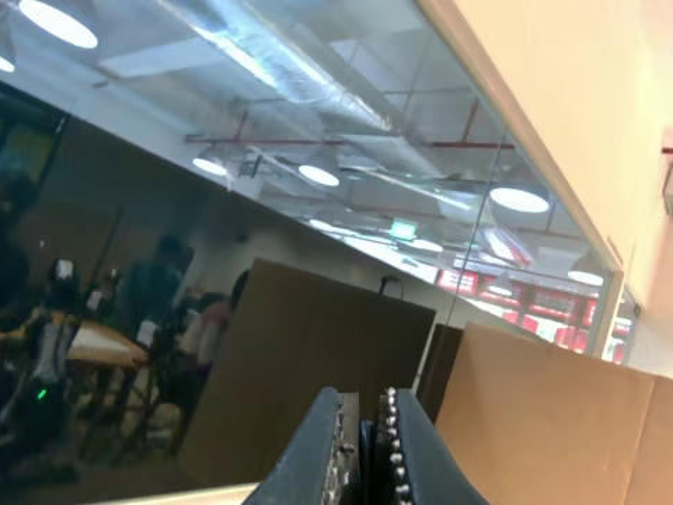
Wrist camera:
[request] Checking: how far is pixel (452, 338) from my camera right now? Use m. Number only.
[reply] 1.118
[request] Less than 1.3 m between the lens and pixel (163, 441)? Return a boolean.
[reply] True
